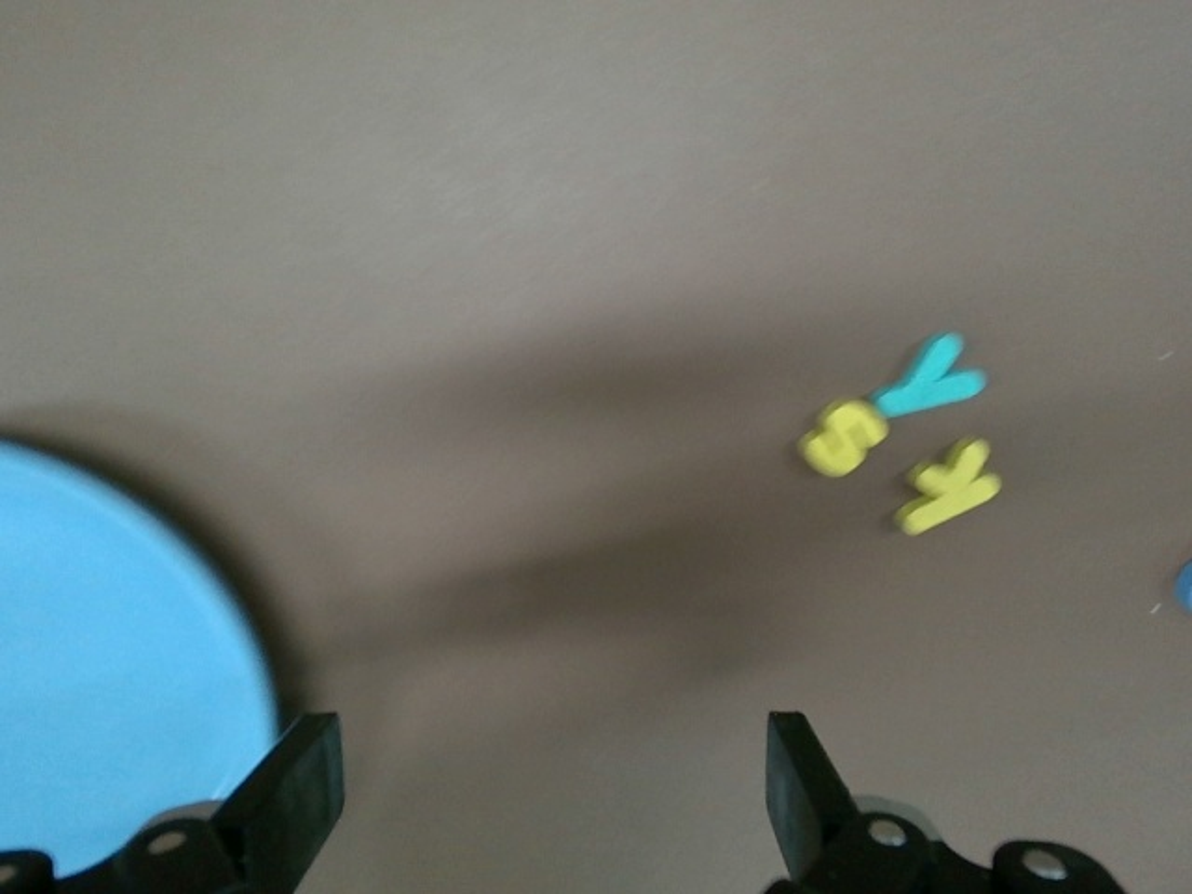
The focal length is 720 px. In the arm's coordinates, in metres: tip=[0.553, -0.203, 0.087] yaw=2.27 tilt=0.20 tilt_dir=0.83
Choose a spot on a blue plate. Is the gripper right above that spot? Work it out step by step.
Blue plate: at (138, 706)
Where the gripper would land: (564, 555)
Offset right in the picture ≈ -0.156 m
Offset up in the picture ≈ -0.050 m
Picture right, in the arm's axes = (cos(yaw), sin(yaw)) = (cos(2.27), sin(2.27)) = (-0.644, 0.765)
Picture up, in the arm's axes = (-sin(yaw), cos(yaw)) = (-0.765, -0.644)
Move = offset right × picture right + offset up × picture up = -0.156 × (-0.644, 0.765) + (-0.050) × (-0.765, -0.644) = (0.139, -0.087) m
New position = tip + move = (0.553, -0.203) + (0.139, -0.087) = (0.692, -0.290) m
Length of the move = √(0.139² + (-0.087)²) = 0.164 m
Lined up (within 0.02 m)? 0.164 ≥ 0.02, so no
